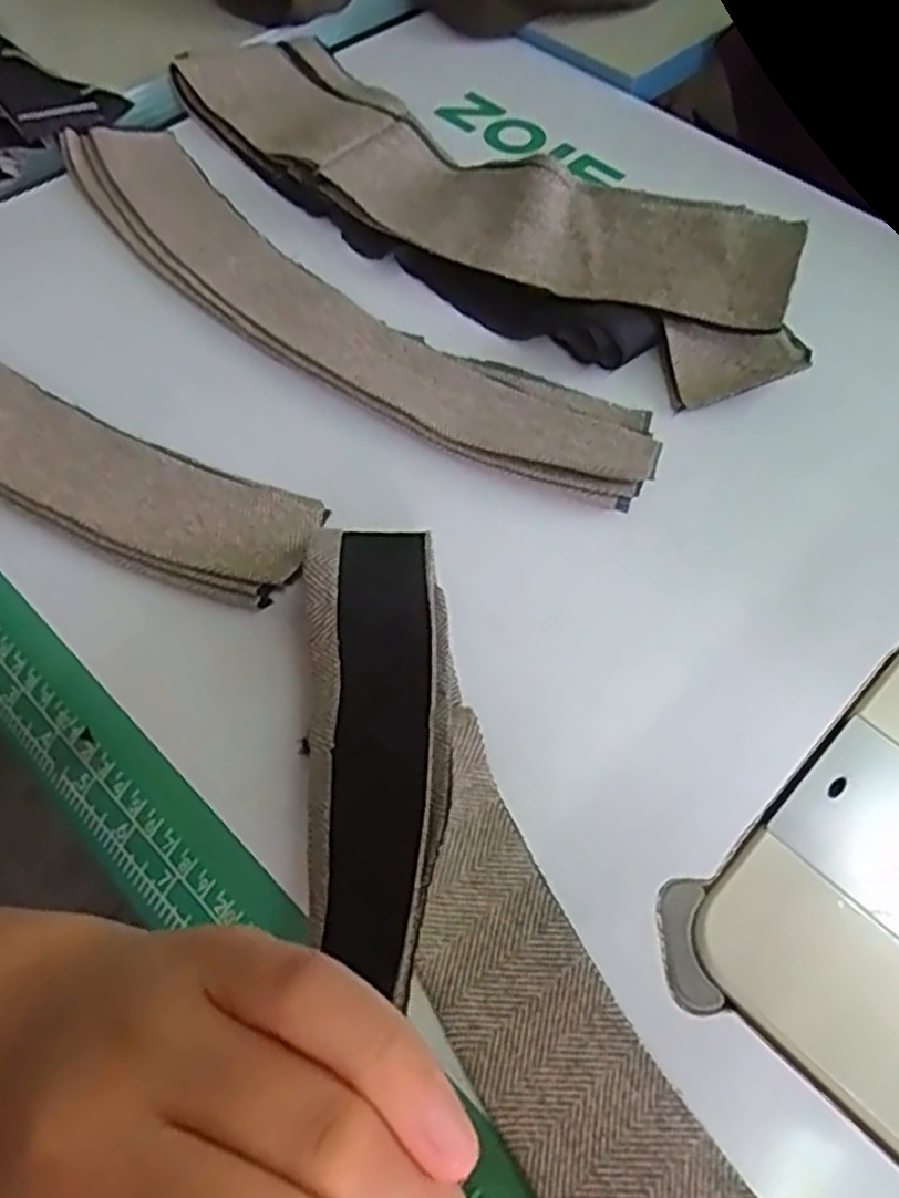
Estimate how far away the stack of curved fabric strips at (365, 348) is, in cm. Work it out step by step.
Endpoints: (62, 151), (640, 491)
Physical size ≈ 34.4 cm
Apparent size = √((640 − 62)² + (491 − 151)²) = 671 px
Focal length ≈ 820 px
Depth = focal length × physical size ÷ apparent size = 820 × 34.4 ÷ 671 = 42.0 cm
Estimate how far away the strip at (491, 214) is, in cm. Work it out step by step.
Endpoints: (188, 109), (794, 335)
Physical size ≈ 35.2 cm
Apparent size = √((794 − 188)² + (335 − 109)²) = 647 px
Depth = focal length × physical size ÷ apparent size = 820 × 35.2 ÷ 647 = 44.6 cm
